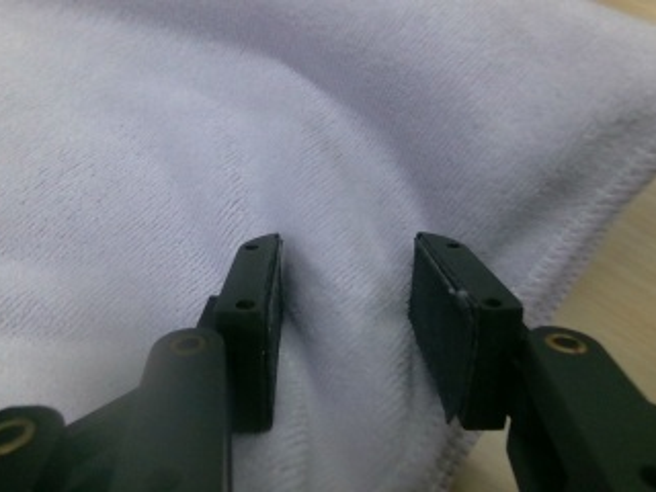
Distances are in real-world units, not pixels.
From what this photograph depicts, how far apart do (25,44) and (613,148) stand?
7.32 inches

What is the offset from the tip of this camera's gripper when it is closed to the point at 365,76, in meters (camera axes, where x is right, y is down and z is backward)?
(0.006, -0.052, -0.009)

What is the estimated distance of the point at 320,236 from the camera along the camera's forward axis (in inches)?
4.20

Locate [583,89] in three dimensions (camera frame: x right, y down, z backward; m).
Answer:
(0.058, -0.036, -0.104)

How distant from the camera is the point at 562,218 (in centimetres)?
9.8

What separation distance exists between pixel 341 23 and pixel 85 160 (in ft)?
0.270

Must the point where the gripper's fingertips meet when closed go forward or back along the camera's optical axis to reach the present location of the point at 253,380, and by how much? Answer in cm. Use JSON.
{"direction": "back", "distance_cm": 3.7}

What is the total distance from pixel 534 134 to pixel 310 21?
2.66 inches

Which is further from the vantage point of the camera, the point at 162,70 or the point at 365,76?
the point at 162,70

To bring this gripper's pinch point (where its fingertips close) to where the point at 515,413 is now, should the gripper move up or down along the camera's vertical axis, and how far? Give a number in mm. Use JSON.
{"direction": "down", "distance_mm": 20}

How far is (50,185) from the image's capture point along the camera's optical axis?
0.397 feet

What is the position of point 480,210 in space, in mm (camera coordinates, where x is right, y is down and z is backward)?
(35, -8, -104)

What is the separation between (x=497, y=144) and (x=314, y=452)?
7.8 centimetres

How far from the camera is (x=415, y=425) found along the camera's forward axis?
3.47 inches

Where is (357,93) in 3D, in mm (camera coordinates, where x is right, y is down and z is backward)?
(8, -43, -125)

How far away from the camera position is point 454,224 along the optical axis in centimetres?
10.7

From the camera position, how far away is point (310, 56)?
129 mm

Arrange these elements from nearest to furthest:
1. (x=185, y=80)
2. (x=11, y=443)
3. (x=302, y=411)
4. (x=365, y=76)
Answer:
(x=11, y=443) < (x=302, y=411) < (x=365, y=76) < (x=185, y=80)

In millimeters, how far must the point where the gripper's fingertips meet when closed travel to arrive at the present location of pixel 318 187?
22

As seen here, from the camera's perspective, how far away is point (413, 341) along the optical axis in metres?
0.095

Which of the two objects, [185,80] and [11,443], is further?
[185,80]

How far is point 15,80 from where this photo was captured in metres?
0.143

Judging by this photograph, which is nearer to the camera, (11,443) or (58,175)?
(11,443)

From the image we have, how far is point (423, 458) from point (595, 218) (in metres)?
0.061

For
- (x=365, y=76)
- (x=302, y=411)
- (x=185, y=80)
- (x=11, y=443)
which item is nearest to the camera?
(x=11, y=443)

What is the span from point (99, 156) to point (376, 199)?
0.081 metres

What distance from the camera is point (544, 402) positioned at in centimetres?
6.2
